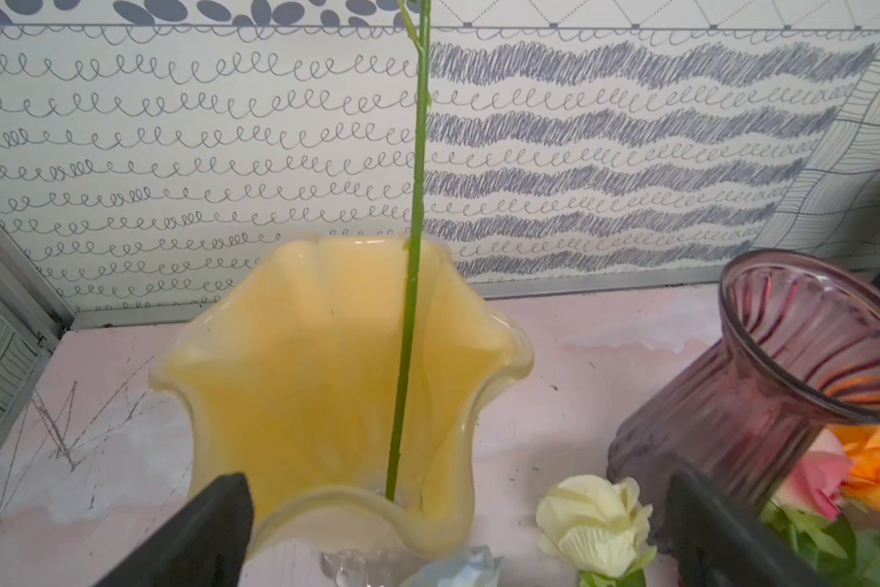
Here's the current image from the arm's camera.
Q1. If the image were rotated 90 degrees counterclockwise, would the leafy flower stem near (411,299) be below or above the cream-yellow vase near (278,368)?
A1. Above

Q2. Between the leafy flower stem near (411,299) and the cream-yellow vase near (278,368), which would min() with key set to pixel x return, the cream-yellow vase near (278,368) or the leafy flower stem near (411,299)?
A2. The cream-yellow vase

